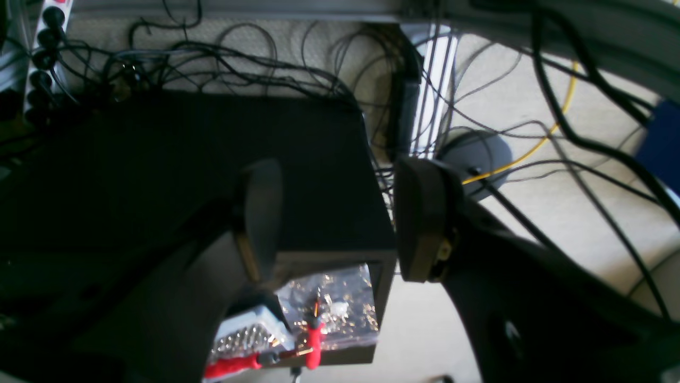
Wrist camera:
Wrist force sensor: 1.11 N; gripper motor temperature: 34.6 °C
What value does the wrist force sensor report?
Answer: 1.11 N
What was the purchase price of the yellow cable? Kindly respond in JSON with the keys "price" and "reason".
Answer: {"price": null, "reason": "The purchase price of the yellow cable cannot be determined from a photograph."}
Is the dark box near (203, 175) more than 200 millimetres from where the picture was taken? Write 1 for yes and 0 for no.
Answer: 1
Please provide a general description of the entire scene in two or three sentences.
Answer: The view looks past two dark, blurred gripper fingers onto a cluttered work area with a large black surface and a pale floor. Many thin cables are tangled along the far side, and one yellow cable stands out on the right. Near the gripper there are red-handled tools and a clear bag holding small items.
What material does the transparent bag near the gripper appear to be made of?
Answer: The bag appears to be made of thin, clear plastic.
